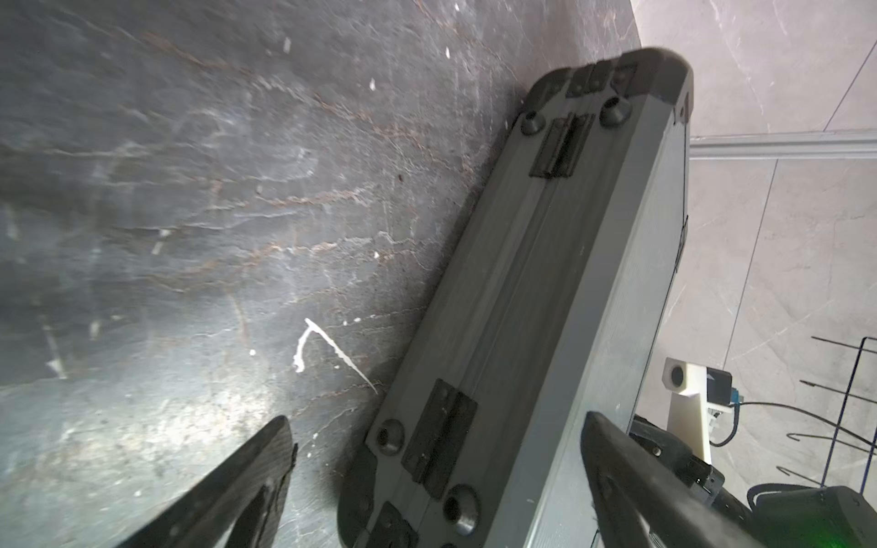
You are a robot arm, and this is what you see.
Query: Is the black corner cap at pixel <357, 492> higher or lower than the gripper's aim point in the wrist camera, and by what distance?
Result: 85 millimetres down.
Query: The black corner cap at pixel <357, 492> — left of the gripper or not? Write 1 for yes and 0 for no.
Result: 1
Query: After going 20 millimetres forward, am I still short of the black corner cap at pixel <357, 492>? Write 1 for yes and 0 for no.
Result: 1
